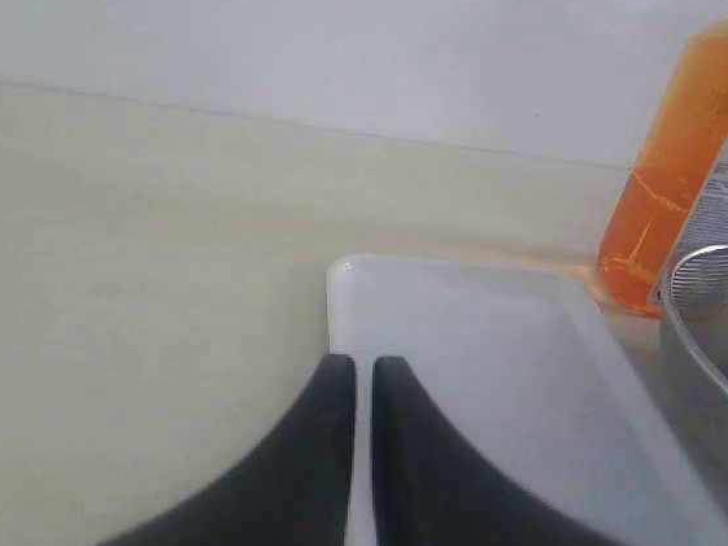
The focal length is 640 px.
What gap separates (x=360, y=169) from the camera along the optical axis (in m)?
0.60

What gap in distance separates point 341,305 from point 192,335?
0.10 meters

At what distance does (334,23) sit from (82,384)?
1.375 ft

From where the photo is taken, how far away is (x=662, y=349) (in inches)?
14.46

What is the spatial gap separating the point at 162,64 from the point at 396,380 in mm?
620

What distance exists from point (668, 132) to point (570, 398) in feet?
0.59

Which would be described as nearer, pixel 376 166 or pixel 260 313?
pixel 260 313

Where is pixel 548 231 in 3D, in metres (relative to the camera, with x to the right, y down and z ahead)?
(0.161, -0.036, 0.555)

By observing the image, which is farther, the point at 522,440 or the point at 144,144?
the point at 144,144

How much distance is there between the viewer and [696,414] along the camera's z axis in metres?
0.33

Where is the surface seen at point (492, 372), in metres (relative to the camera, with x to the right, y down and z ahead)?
(0.079, 0.061, 0.393)

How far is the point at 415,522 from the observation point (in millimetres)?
64

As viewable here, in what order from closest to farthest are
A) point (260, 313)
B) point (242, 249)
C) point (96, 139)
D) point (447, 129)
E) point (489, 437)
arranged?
point (489, 437) → point (260, 313) → point (242, 249) → point (96, 139) → point (447, 129)

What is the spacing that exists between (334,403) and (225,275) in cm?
35.5

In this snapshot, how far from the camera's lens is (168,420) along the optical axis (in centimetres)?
33.1

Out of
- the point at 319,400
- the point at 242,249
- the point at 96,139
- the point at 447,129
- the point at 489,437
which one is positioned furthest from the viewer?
the point at 447,129

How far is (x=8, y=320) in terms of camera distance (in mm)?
374

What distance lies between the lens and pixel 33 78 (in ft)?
2.16

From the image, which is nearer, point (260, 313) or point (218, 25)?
point (260, 313)

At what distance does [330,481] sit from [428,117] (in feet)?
2.06

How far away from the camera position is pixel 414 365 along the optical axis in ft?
1.27

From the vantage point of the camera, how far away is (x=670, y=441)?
0.36 meters

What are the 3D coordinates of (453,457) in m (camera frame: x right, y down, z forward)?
(0.011, 0.023, 0.081)
